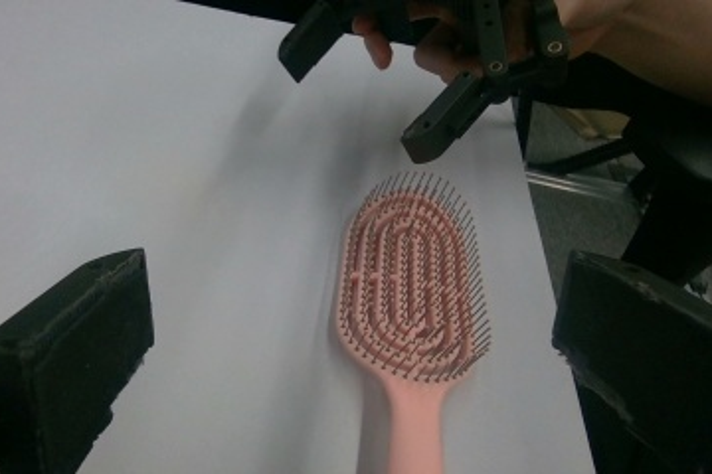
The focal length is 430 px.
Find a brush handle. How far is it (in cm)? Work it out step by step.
Pixel: (414, 399)
Endpoints: (392, 427), (440, 427)
Apparent size = 440 − 392 = 48 px
Actual size ≈ 1.9 cm
Distance = focal length × actual size ÷ apparent size = 430 × 1.9 ÷ 48 = 17.0 cm
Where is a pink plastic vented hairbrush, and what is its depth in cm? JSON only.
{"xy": [412, 313], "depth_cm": 20.8}
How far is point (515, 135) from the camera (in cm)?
33.3
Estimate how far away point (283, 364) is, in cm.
19.9
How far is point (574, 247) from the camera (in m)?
1.087
